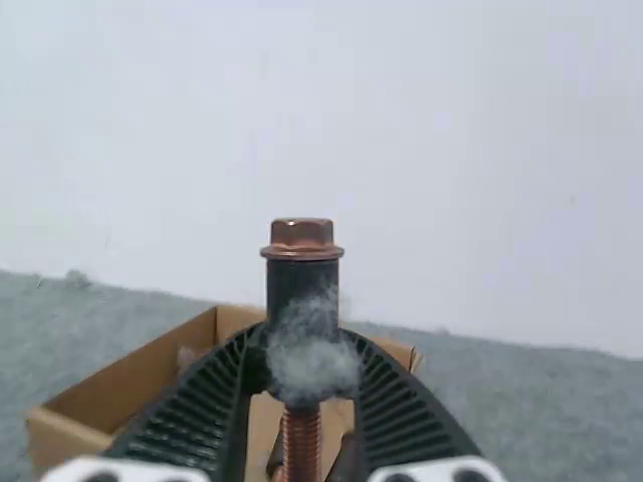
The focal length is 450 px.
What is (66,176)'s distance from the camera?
1.608 feet

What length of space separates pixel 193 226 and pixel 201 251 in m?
0.027

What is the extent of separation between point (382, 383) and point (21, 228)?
1.834 feet

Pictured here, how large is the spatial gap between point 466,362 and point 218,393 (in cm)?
31.0

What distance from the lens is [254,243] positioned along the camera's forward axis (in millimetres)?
450

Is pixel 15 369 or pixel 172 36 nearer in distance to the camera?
pixel 15 369

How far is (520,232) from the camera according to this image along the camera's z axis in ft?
1.267

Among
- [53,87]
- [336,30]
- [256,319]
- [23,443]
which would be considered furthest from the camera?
[53,87]

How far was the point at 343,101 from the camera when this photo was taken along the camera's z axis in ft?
1.308

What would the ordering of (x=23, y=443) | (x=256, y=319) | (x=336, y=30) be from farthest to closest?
1. (x=336, y=30)
2. (x=256, y=319)
3. (x=23, y=443)

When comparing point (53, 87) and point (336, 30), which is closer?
point (336, 30)

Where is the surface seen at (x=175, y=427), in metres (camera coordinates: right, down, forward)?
(-0.029, 0.035, 0.086)

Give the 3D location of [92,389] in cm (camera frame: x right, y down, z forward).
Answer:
(-12.8, 8.0, 24.5)

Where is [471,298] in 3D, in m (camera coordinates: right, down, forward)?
(0.127, 0.052, 0.408)

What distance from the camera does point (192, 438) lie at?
0.281 feet

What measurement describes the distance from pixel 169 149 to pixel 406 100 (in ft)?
0.775

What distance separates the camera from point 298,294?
109mm

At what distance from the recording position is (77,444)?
7.87 inches

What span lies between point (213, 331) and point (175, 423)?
0.261m

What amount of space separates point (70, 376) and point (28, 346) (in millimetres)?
74

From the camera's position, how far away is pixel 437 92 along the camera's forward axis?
37.8cm

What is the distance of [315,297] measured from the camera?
0.109 m
